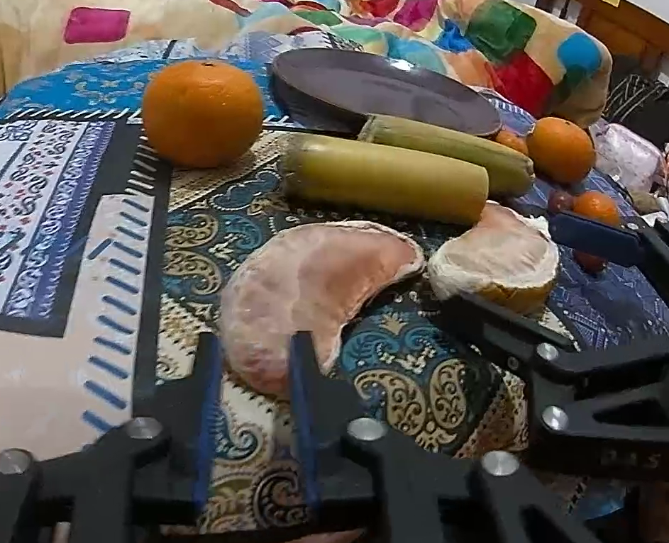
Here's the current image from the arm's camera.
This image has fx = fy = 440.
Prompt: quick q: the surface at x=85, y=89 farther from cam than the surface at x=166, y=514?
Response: yes

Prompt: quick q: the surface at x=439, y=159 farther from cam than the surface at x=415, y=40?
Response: no

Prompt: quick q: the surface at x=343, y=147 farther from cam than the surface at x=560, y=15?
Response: no

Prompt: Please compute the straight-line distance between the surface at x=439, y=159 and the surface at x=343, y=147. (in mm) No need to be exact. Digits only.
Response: 52

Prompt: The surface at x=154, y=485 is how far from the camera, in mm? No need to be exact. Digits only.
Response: 67

